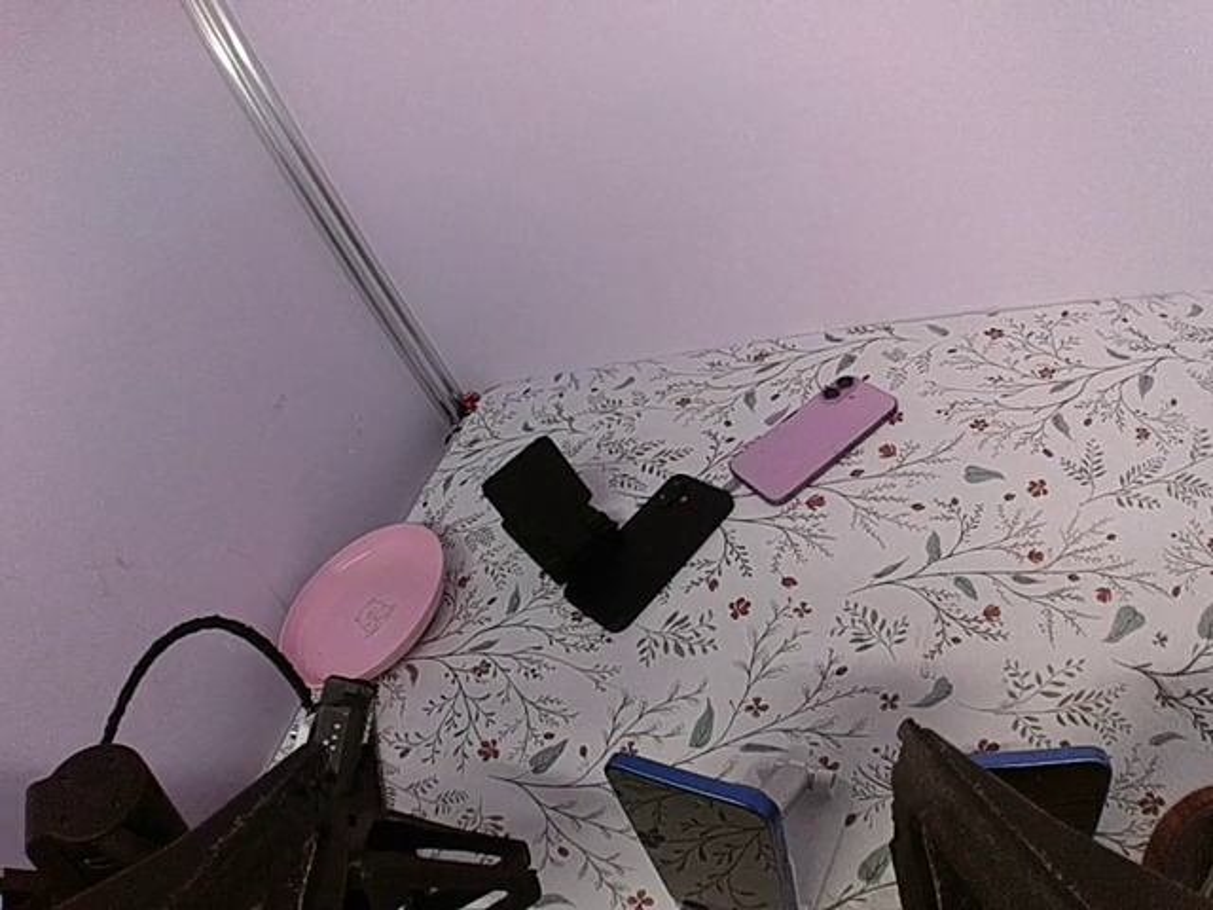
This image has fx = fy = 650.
> For my depth test, please say which of the pink plate at (368, 605) and the blue phone at (709, 833) is the farther object. Reply in plain English.
the pink plate
> At what distance from the camera does the black phone at (675, 522) appear? Reply in plain English.
515 mm, roughly.
> Please compute the straight-line distance between the pink plate at (368, 605) and the pink phone at (798, 450). Reply in plain English.
~425 mm
> How far does the black phone at (675, 522) extend at its longest? Reply in plain English.
About 146 mm, I think.
